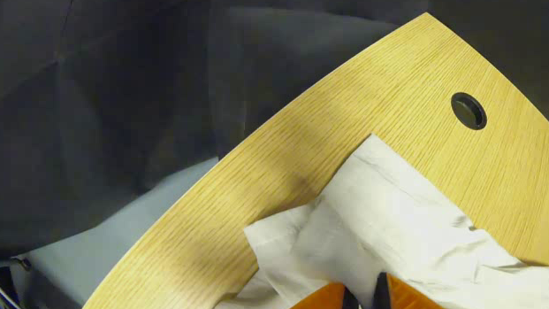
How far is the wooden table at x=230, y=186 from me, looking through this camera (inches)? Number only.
9.1
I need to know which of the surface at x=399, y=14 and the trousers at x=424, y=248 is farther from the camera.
surface at x=399, y=14
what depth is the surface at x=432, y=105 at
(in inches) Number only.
11.6
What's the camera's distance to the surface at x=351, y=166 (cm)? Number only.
24.3
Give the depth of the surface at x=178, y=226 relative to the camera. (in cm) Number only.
21.1
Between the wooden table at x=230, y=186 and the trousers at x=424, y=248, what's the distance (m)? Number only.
0.180
